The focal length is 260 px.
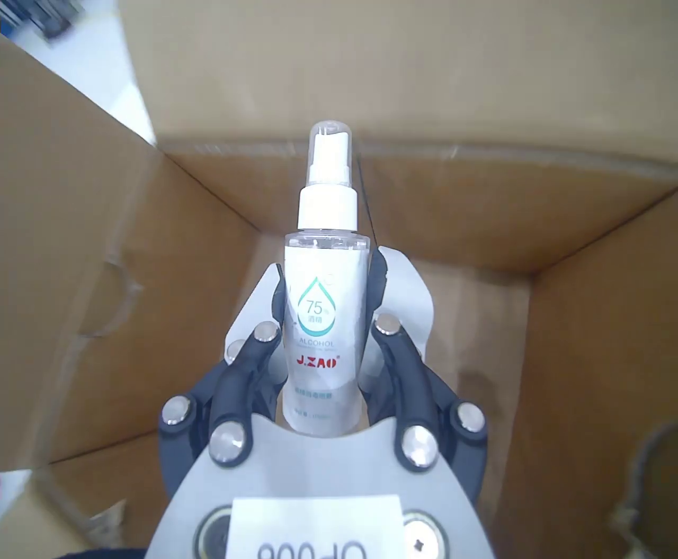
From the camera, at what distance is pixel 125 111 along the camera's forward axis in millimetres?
481

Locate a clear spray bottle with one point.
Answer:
[324, 297]
